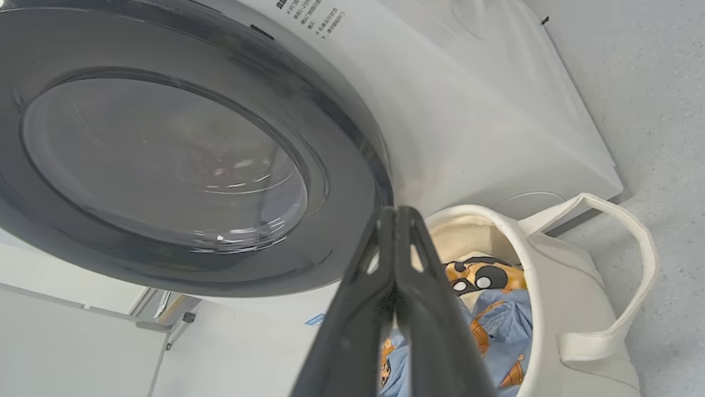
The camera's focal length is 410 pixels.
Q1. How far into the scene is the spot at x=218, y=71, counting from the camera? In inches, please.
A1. 12.4

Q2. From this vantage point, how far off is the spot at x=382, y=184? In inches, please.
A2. 15.1

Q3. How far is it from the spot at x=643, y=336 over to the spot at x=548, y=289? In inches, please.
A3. 7.0

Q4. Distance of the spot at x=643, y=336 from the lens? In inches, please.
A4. 17.0

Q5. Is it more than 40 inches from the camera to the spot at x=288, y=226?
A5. no

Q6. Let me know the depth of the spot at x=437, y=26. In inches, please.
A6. 13.6

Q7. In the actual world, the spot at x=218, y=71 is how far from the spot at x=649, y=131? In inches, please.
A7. 21.6

